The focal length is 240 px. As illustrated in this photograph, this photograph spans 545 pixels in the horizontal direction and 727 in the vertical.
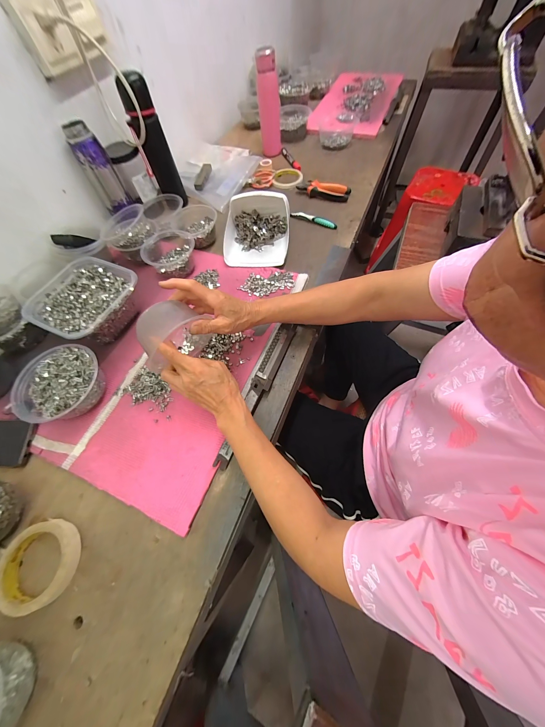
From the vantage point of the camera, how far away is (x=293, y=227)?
0.632m

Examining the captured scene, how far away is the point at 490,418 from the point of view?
192mm

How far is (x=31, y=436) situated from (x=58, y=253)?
1.236 ft

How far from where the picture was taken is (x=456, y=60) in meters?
1.020

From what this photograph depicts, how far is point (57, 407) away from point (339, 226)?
699 mm

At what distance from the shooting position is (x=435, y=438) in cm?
25.8

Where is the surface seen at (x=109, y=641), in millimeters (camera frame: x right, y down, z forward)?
(-201, 342, 296)

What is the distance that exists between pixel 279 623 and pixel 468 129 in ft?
8.605

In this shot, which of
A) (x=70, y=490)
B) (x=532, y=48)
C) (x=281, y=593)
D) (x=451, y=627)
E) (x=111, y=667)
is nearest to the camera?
(x=451, y=627)

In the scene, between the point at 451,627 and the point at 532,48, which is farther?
the point at 532,48

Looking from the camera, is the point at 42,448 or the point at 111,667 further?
the point at 42,448

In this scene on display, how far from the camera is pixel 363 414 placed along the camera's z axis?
634 millimetres

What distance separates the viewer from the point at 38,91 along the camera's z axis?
0.466m

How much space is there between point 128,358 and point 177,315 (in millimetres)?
202

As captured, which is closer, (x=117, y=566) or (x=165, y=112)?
(x=117, y=566)

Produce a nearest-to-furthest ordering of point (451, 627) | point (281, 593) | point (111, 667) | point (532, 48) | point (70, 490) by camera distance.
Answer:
point (451, 627)
point (111, 667)
point (70, 490)
point (281, 593)
point (532, 48)

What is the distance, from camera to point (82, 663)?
0.946ft

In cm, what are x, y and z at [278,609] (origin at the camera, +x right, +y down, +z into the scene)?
(2.2, 85.1, 83.5)

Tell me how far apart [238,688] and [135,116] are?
4.725 feet

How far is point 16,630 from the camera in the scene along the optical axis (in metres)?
0.301

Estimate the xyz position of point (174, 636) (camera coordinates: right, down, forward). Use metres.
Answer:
(-0.119, 0.333, 0.294)

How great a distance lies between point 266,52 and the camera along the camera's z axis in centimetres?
66.6

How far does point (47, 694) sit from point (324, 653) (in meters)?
0.375
